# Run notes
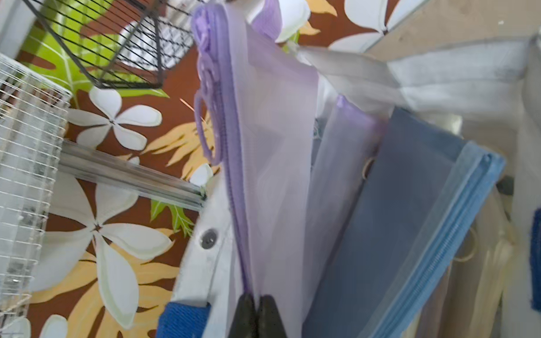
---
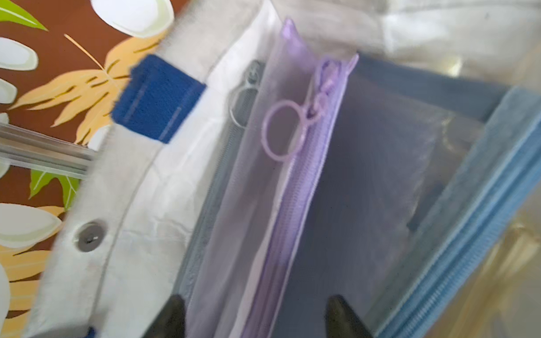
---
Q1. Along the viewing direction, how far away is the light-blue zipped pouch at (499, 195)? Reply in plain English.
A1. 3.2 in from the camera.

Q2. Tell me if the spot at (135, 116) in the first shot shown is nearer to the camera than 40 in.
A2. Yes

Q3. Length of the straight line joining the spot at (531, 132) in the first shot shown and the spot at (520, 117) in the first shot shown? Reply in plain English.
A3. Roughly 1.0 in.

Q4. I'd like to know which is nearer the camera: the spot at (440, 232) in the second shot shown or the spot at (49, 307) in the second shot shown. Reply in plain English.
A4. The spot at (440, 232) in the second shot shown is the nearer one.

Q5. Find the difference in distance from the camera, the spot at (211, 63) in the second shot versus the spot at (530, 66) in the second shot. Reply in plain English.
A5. by 1.4 in

